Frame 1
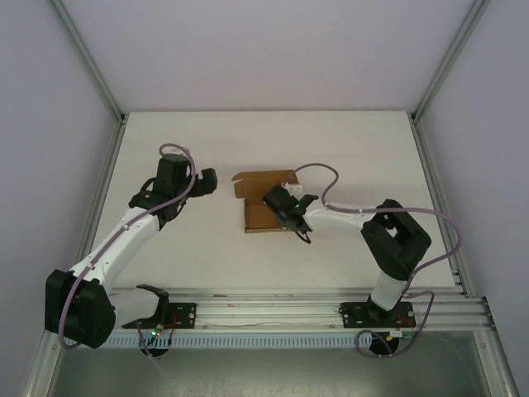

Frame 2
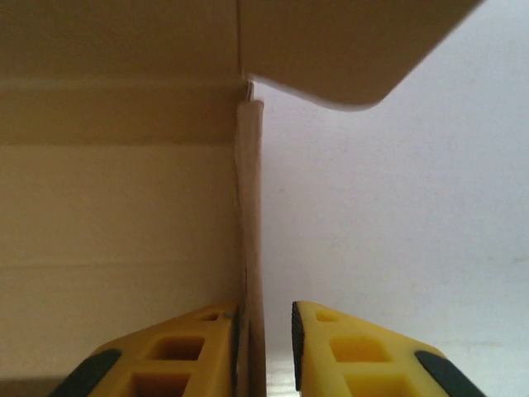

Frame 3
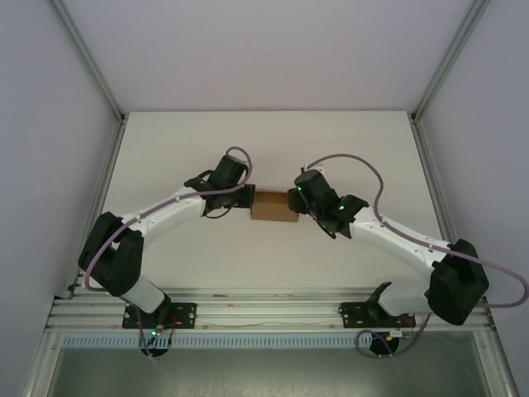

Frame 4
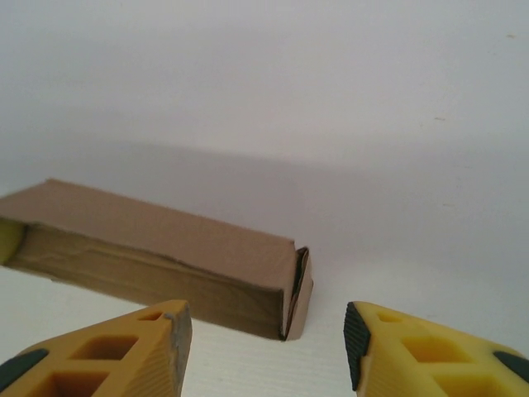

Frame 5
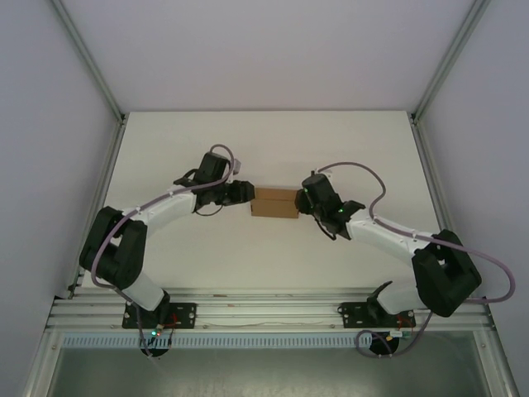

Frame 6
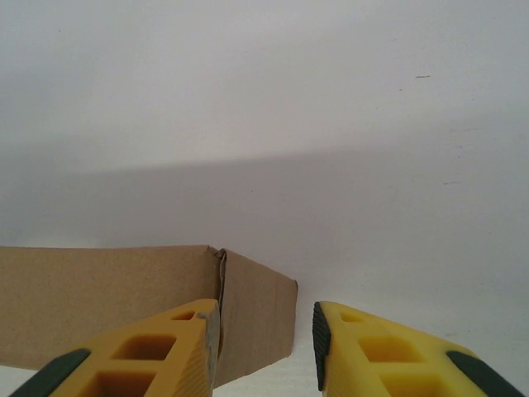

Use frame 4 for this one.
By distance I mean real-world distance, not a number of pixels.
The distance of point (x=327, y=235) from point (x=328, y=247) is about 9 millimetres.
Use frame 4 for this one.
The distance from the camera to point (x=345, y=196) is 250 millimetres.
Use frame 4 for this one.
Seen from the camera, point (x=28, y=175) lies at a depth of 309 millimetres.
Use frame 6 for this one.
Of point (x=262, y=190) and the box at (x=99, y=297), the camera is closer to the box at (x=99, y=297).
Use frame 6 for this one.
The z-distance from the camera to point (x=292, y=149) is 216 millimetres.
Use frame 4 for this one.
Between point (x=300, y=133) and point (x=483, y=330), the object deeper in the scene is point (x=300, y=133).
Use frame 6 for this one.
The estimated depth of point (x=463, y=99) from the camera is 192 millimetres.
